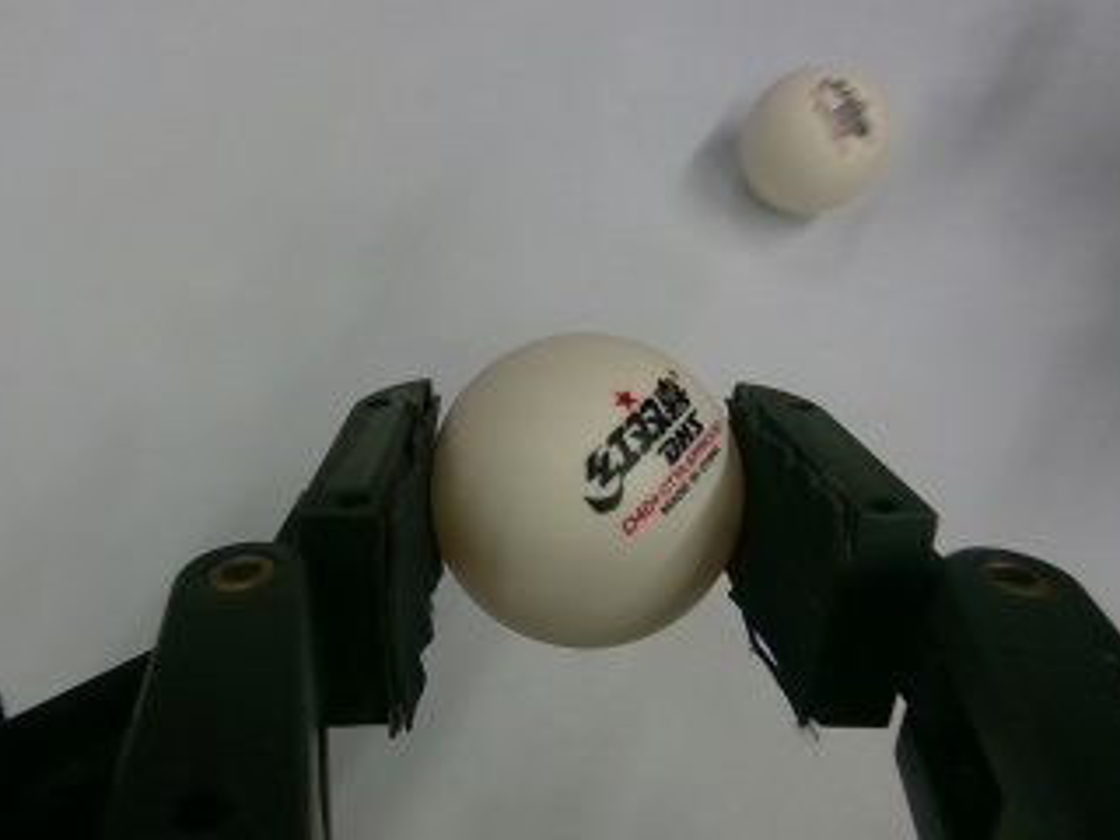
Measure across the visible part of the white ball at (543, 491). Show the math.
Physical size ≈ 3.5 cm
Edges: (432, 491), (740, 491)
Apparent size = 740 − 432 = 308 px
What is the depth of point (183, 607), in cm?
6.5
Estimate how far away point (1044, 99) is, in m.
0.25
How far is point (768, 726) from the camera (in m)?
0.19
